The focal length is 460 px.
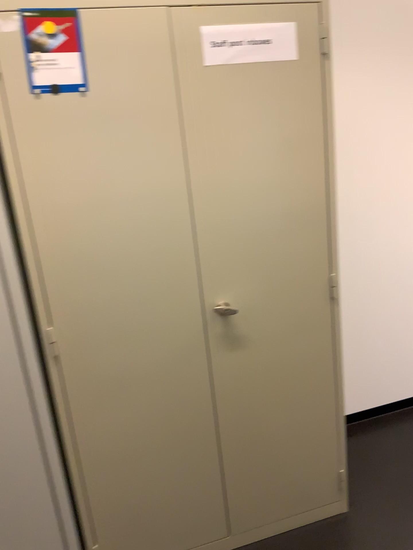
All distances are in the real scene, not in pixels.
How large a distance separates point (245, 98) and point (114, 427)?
3.68 feet

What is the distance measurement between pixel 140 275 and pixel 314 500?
115cm

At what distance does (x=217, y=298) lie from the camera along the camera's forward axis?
150cm

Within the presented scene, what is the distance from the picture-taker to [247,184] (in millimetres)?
1453

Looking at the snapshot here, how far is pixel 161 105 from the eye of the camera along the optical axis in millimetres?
1330

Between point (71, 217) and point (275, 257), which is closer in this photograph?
point (71, 217)

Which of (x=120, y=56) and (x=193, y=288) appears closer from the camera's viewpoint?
(x=120, y=56)

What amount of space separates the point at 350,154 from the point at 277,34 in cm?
90

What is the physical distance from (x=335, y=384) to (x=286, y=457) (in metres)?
0.33

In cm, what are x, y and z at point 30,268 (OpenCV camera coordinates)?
(-50, 0, 131)

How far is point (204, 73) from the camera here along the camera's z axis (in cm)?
134

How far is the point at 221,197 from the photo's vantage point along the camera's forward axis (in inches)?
56.6

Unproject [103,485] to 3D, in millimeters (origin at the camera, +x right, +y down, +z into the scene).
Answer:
(-342, 726, 1539)

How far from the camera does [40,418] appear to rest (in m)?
1.41

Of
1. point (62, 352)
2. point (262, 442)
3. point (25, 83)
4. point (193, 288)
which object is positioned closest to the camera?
point (25, 83)

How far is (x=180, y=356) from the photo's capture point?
4.97 ft

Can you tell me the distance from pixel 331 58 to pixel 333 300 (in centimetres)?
107

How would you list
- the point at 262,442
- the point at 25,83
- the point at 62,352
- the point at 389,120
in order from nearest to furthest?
1. the point at 25,83
2. the point at 62,352
3. the point at 262,442
4. the point at 389,120

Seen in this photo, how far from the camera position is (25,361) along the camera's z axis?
136 centimetres

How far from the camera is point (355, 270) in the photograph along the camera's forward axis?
2238mm

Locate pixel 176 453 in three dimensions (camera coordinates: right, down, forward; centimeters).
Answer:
(-10, 64, 159)

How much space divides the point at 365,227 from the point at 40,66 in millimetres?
1579

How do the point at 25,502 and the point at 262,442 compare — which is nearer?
the point at 25,502
